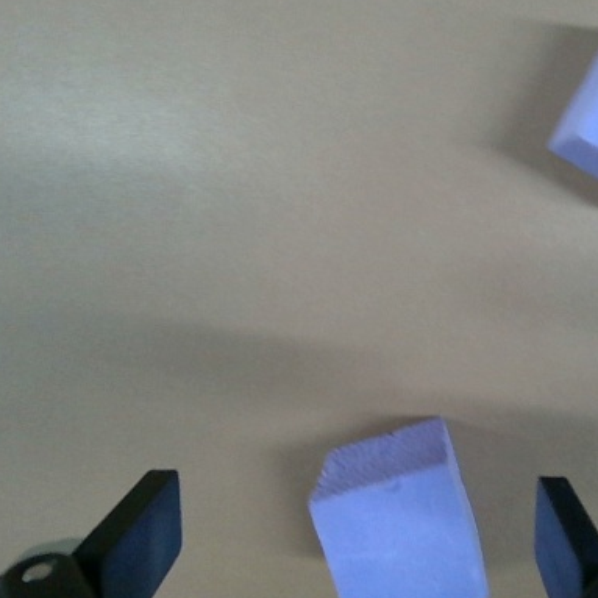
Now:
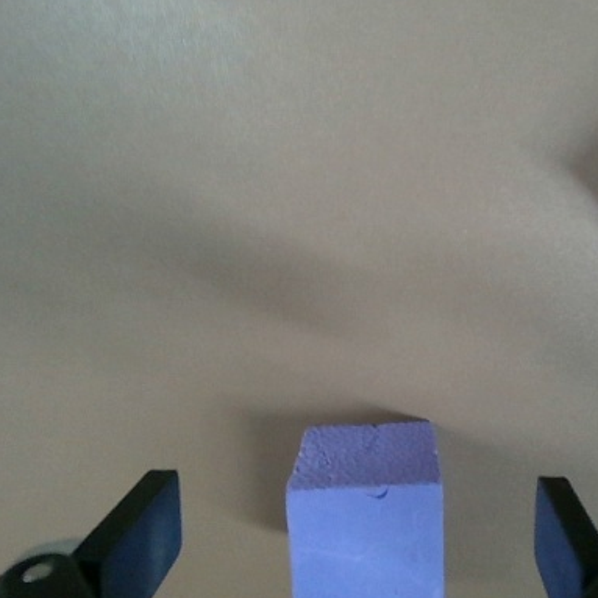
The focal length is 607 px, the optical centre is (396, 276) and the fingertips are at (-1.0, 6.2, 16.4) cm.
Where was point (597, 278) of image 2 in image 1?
[556, 242]
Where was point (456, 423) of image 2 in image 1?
[468, 413]
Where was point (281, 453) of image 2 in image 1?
[310, 479]
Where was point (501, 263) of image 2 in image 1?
[464, 252]
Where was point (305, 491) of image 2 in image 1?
[325, 500]
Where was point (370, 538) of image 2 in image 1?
[396, 531]
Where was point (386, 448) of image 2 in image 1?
[399, 449]
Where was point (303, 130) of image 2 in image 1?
[256, 184]
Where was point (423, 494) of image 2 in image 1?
[435, 478]
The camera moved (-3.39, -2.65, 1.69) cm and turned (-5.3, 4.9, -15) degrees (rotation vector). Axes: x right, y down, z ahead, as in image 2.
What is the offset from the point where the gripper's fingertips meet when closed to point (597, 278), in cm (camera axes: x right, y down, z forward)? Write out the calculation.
Same point in image 1: (556, 242)
Lens distortion: small
Corrected for the turn = (556, 242) rotated by (5.3, -4.9, 15) degrees = (513, 223)
Shift in x = 513 - 597 = -84 px
Pixels from centre = 513 - 396 = 117 px
Depth = (focal length * move right - pixels from centre * move ahead) / shift = (607 * (-3.39) - 117 * 1.69) / (-84) = (-2057.73 - 197.73) / (-84) = -2255.46 / (-84) = 26.9 cm
Right of the camera = (x - centre x) * depth / focal length = (597 - 396) * 26.9 / 607 = 8.9 cm
Down from the camera = (y - centre y) * depth / focal length = (278 - 276) * 26.9 / 607 = 0.1 cm
Offset = (right, down, depth) - fingertips = (8.9, 0.1, 26.9) - (-1.0, 6.2, 16.4) = (9.9, -6.1, 10.5) cm
Between the fingers? no
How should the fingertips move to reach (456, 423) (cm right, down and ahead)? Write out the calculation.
Same point in image 1: (468, 413)
Lens distortion: small
Corrected for the turn = (468, 413) rotated by (5.3, -4.9, 15) degrees = (386, 362)
Shift in x = 386 - 456 = -70 px
Pixels from centre = 386 - 396 = -10 px
Depth = (focal length * move right - pixels from centre * move ahead) / shift = (607 * (-3.39) - (-10) * 1.69) / (-70) = (-2057.73 - (-16.9)) / (-70) = -2040.83 / (-70) = 29.2 cm
Right of the camera = (x - centre x) * depth / focal length = (456 - 396) * 29.2 / 607 = 2.9 cm
Down from the camera = (y - centre y) * depth / focal length = (423 - 276) * 29.2 / 607 = 7.1 cm
Offset = (right, down, depth) - fingertips = (2.9, 7.1, 29.2) - (-1.0, 6.2, 16.4) = (3.9, 0.9, 12.8) cm
Between the fingers? no
